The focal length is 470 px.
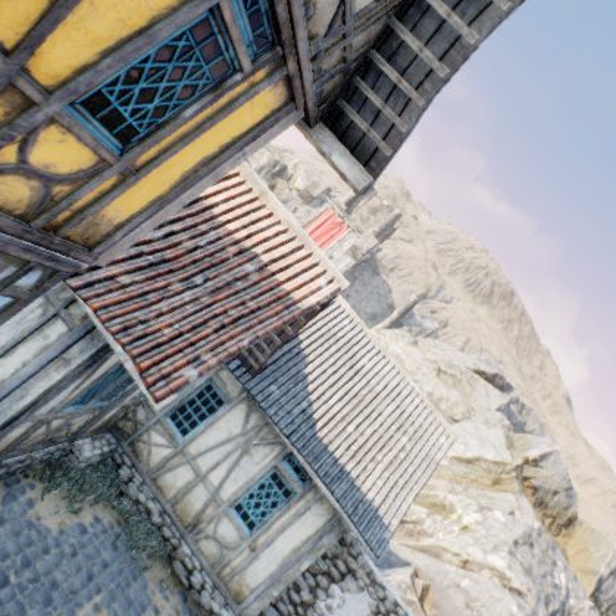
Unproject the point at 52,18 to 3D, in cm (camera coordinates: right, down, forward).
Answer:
(-149, -171, 270)

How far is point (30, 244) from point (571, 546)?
35976 millimetres

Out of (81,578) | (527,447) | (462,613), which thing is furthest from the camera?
(527,447)

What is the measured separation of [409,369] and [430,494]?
1808cm

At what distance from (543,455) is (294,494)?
26352 millimetres

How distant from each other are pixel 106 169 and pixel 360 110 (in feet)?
9.99

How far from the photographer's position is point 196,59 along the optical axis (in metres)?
3.73

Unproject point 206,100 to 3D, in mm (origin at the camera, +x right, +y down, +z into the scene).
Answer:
(-916, -1910, 4189)

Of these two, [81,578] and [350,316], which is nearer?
[81,578]

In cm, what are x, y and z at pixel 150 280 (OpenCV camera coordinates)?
(-231, -47, 726)

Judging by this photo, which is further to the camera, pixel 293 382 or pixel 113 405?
pixel 293 382

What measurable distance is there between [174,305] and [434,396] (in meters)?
35.7

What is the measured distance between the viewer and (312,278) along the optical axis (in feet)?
27.8

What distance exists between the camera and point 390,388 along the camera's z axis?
12521 millimetres

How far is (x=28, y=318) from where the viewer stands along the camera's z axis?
7.04 metres

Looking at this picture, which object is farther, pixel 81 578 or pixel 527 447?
pixel 527 447

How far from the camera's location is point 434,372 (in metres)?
41.6

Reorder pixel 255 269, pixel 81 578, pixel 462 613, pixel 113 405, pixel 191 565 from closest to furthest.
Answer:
pixel 255 269 < pixel 81 578 < pixel 113 405 < pixel 191 565 < pixel 462 613

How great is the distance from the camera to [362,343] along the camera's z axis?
12930mm

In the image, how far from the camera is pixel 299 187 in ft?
164

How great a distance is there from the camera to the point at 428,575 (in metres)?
20.1

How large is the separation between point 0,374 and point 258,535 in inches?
252

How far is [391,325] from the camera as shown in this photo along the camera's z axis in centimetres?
4670
